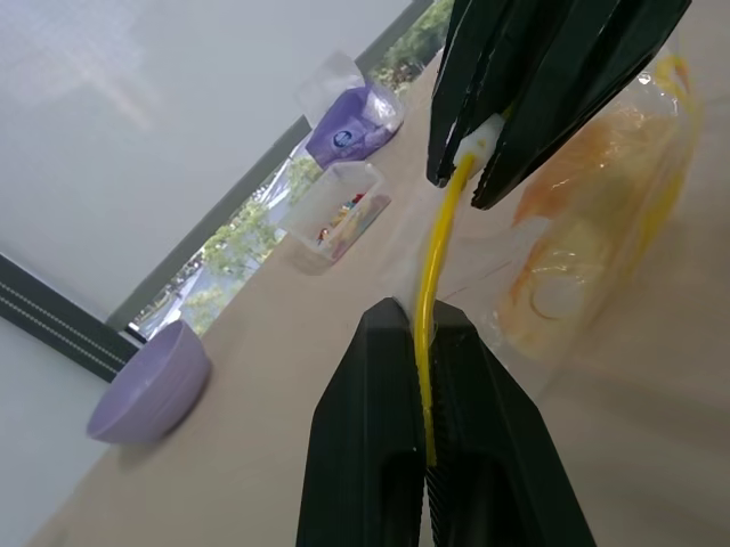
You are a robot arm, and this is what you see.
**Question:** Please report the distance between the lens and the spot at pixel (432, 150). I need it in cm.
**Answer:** 8.9 centimeters.

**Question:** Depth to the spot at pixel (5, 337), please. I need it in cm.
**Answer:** 65.9 centimeters.

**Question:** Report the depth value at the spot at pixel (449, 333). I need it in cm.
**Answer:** 7.5 centimeters.

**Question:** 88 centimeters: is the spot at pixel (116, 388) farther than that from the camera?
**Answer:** No.

